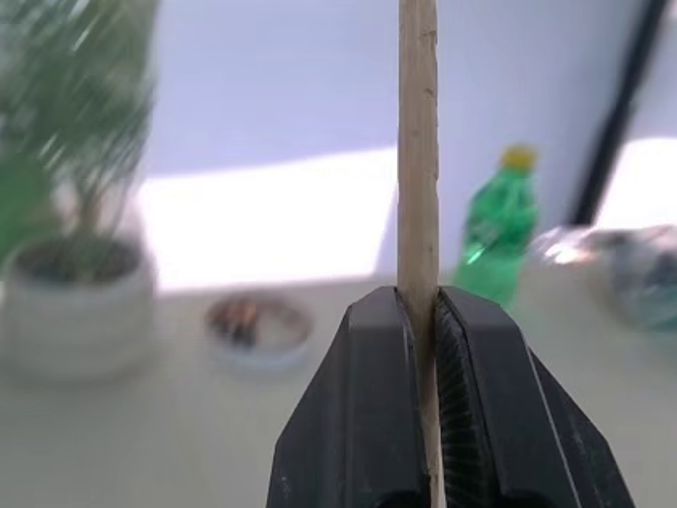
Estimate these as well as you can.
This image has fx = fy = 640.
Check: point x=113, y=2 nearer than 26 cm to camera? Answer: No
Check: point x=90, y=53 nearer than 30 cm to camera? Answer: No
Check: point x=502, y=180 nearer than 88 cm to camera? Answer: Yes
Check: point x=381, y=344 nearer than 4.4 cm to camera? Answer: No
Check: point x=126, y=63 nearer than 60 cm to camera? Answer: Yes
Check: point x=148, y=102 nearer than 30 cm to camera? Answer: No
